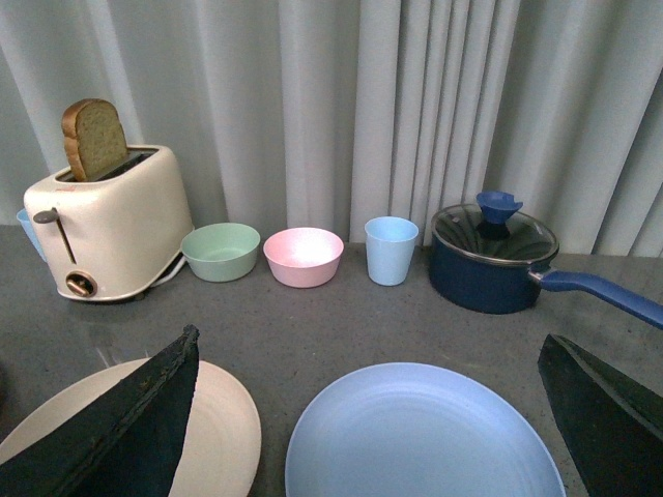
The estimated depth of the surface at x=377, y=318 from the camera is fifty-four centimetres.
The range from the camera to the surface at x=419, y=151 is sixty-two centimetres.
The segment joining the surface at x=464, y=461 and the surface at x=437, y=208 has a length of forty-one centimetres.
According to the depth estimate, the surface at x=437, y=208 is sixty-eight centimetres from the camera.
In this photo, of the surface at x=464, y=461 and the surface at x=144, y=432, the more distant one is the surface at x=464, y=461.
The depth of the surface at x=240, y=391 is thirty-nine centimetres.
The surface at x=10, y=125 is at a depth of sixty-seven centimetres.
